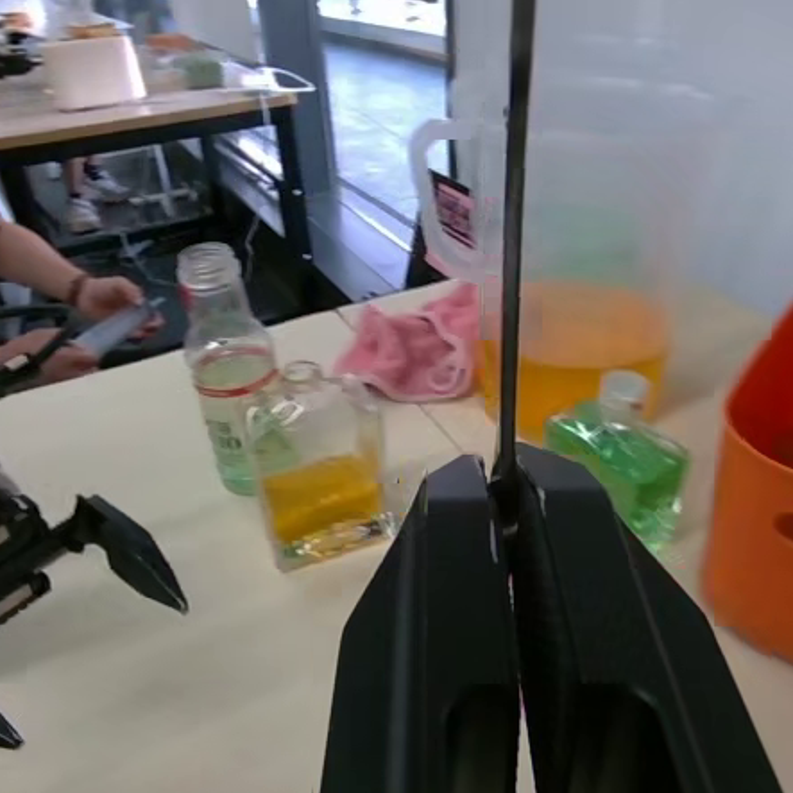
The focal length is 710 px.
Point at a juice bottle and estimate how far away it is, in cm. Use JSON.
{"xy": [226, 364], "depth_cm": 50.2}
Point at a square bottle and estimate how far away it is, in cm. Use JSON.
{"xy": [315, 464], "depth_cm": 47.0}
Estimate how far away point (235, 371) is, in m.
0.504
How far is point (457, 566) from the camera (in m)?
0.068
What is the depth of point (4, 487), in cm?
32.8
